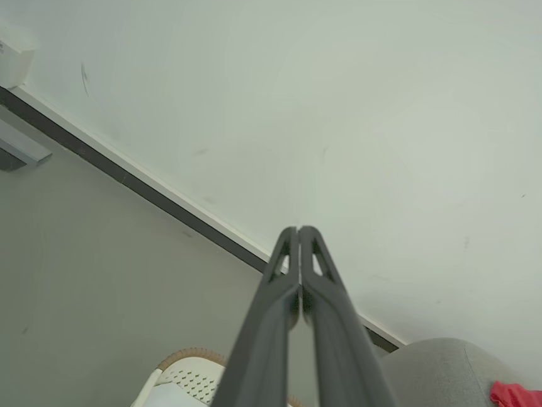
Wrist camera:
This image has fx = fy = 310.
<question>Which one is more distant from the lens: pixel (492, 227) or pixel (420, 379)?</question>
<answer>pixel (492, 227)</answer>
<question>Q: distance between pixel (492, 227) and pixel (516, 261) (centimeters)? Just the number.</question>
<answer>14.1</answer>
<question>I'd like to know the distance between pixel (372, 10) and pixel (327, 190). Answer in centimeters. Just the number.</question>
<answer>35.3</answer>
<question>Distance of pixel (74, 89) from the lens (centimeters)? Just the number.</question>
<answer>64.5</answer>
